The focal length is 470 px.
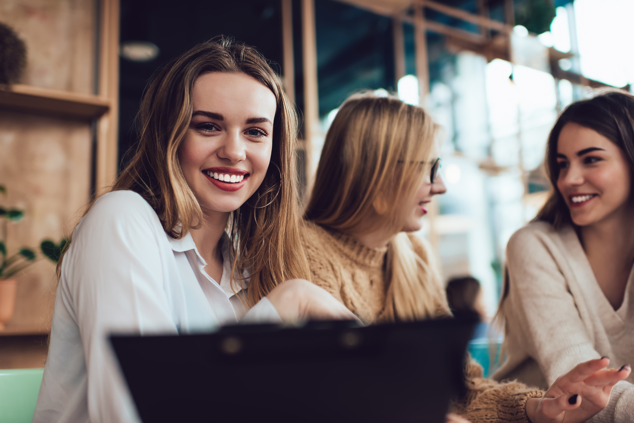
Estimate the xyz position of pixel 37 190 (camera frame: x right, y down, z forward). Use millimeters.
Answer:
(-1713, -128, 2859)

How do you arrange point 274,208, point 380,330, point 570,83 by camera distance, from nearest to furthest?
1. point 380,330
2. point 274,208
3. point 570,83

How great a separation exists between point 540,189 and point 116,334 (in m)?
5.35

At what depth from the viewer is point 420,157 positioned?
1.59 metres

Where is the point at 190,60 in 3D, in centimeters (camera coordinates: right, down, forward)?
(-29, -34, 106)

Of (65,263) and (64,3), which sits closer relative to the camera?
(65,263)

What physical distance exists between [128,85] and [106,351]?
10.1ft

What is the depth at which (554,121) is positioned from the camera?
167 cm

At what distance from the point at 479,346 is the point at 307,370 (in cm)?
158

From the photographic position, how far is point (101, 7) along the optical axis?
3.15m

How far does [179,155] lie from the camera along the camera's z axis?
103 cm

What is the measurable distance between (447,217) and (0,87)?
389cm

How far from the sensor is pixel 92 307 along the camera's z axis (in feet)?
2.12

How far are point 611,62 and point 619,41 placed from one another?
0.21m

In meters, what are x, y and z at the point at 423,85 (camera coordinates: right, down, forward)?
(1.09, -1.29, 4.76)

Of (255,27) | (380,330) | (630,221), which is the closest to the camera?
(380,330)

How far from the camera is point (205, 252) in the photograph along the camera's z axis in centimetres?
115

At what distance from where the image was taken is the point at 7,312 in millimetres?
2299

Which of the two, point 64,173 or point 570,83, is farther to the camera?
point 570,83

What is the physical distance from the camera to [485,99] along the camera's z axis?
207 inches

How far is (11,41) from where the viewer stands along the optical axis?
8.61 ft

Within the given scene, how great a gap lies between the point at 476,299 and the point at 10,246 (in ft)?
9.62

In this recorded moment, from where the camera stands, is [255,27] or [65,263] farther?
[255,27]
